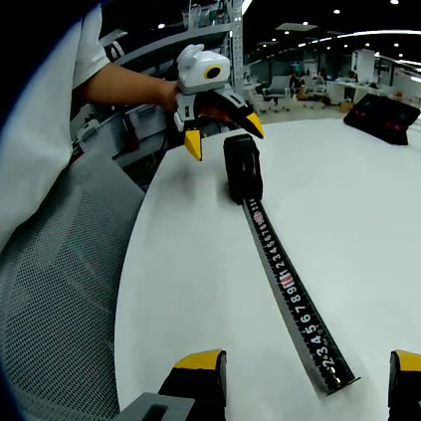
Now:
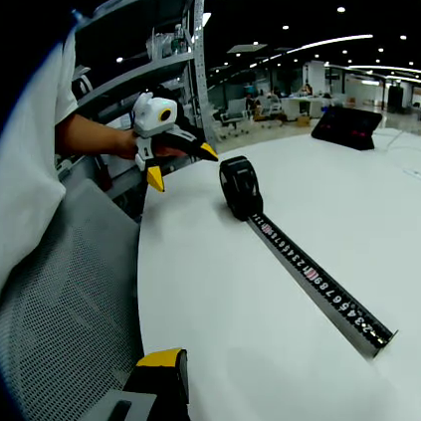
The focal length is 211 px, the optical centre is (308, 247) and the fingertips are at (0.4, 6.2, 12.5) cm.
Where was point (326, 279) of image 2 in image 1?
[301, 291]
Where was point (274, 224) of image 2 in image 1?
[266, 213]
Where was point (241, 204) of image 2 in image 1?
[238, 186]
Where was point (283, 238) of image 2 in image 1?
[270, 231]
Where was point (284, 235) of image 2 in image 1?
[272, 228]
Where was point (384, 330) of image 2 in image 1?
[346, 371]
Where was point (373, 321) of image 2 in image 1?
[337, 356]
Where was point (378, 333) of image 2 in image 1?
[339, 371]
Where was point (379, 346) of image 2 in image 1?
[334, 388]
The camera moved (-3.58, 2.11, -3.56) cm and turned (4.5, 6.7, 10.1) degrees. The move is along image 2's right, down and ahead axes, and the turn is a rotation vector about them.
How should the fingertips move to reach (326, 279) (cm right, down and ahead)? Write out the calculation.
Same point in image 1: (301, 291)
Lens distortion: small
With the camera's turn undone = (301, 291) rotated by (-4.5, -6.7, -10.1) degrees = (285, 312)
Parallax in x = 285 − 326 = -41 px
Pixels from centre = 285 − 308 = -23 px
Depth = (focal length × move right − pixels from centre × move ahead) / parallax = (211 × (-3.58) − (-23) × (-3.56)) / (-41) = (-755.38 − 81.88) / (-41) = -837.26 / (-41) = 20.4 cm
Right of the camera = (x − centre x) × depth / focal length = (326 − 308) × 20.4 / 211 = 1.7 cm
Down from the camera = (y − centre y) × depth / focal length = (279 − 247) × 20.4 / 211 = 3.1 cm
Offset = (right, down, depth) − fingertips = (1.7, 3.1, 20.4) − (0.4, 6.2, 12.5) = (1.3, -3.1, 7.9) cm
Would the fingertips close on that exact spot? no
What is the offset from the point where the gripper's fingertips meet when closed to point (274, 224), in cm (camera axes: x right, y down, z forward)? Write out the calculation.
Same point in image 1: (266, 213)
Lens distortion: small
With the camera's turn undone = (266, 213) rotated by (-4.5, -6.7, -10.1) degrees = (236, 239)
Parallax in x = 236 − 274 = -38 px
Pixels from centre = 236 − 308 = -72 px
Depth = (focal length × move right − pixels from centre × move ahead) / parallax = (211 × (-3.58) − (-72) × (-3.56)) / (-38) = (-755.38 − 256.32) / (-38) = -1011.7 / (-38) = 26.6 cm
Right of the camera = (x − centre x) × depth / focal length = (274 − 308) × 26.6 / 211 = -4.3 cm
Down from the camera = (y − centre y) × depth / focal length = (224 − 247) × 26.6 / 211 = -2.9 cm
Offset = (right, down, depth) − fingertips = (-4.3, -2.9, 26.6) − (0.4, 6.2, 12.5) = (-4.7, -9.1, 14.1) cm
Would the fingertips close on that exact spot? no
